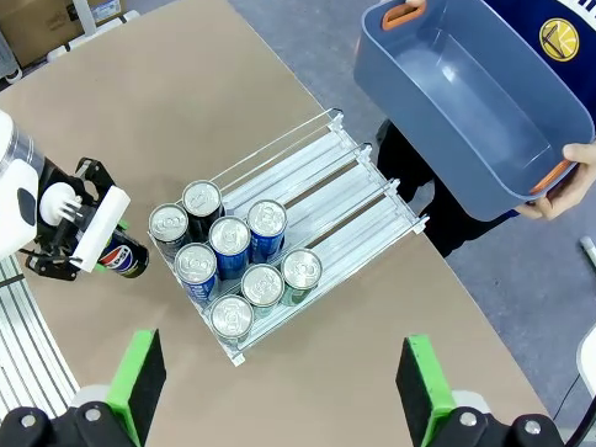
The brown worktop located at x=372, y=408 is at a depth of 62 centimeters.
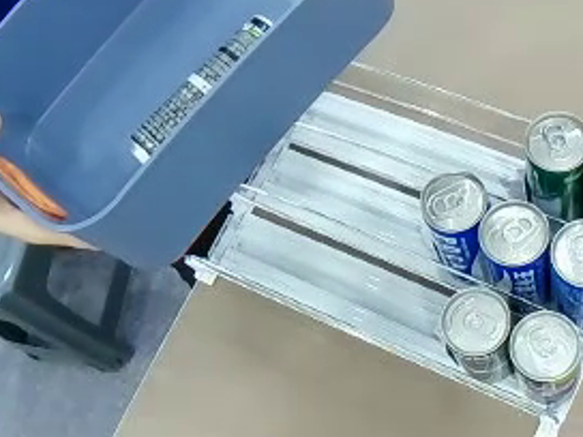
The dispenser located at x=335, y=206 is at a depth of 75 centimeters.
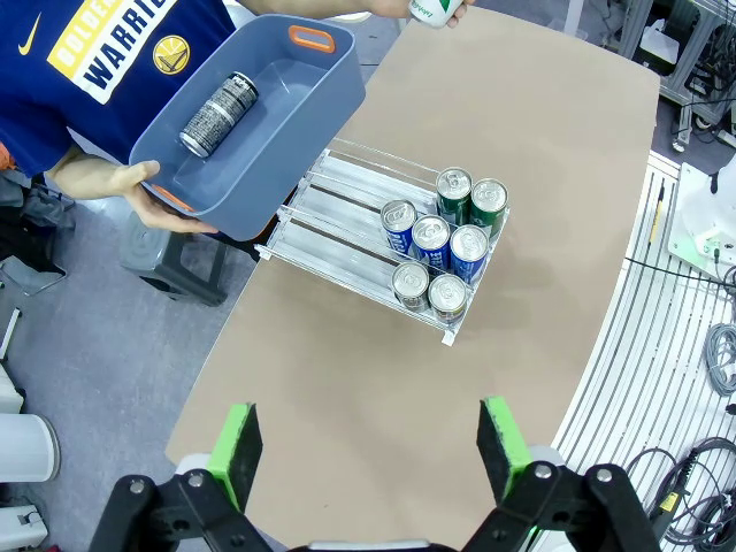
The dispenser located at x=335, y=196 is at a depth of 75 centimeters.
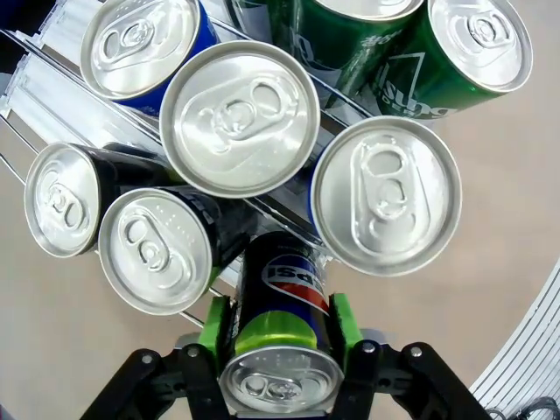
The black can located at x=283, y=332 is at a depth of 11 centimeters.
